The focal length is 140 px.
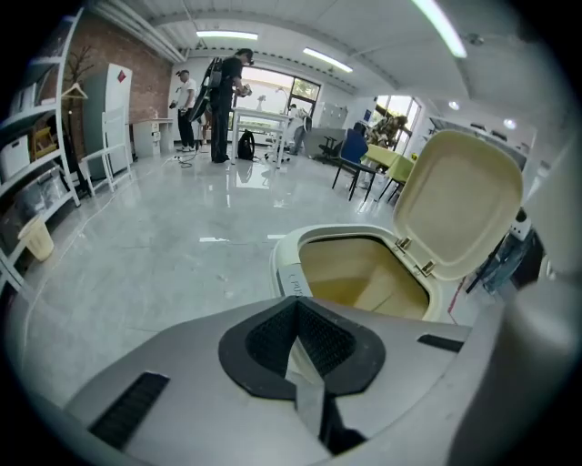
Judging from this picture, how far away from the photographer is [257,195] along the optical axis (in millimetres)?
1206

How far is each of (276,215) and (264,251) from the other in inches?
14.90

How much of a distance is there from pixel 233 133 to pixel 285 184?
43.44 inches

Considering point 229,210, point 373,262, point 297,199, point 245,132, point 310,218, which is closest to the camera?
point 373,262

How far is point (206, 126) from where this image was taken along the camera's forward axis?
2.955 meters

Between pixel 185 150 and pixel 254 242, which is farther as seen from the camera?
pixel 185 150

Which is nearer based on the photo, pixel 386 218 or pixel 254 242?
pixel 254 242

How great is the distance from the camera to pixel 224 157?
69.62 inches

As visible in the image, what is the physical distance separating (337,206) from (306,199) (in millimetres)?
347

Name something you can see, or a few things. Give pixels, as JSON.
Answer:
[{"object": "bin", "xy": [305, 251]}]

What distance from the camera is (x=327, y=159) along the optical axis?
4.013 m

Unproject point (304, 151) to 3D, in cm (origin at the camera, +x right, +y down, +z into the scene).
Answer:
(28.9, -259.7, 400.3)

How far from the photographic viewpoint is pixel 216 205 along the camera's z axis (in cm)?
94.3

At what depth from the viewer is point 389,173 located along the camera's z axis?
1615 millimetres

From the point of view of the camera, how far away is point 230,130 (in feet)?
10.672

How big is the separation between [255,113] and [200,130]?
311.1 cm

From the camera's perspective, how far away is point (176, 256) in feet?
1.784

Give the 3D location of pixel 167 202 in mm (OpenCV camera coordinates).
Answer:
(-982, -237, 828)
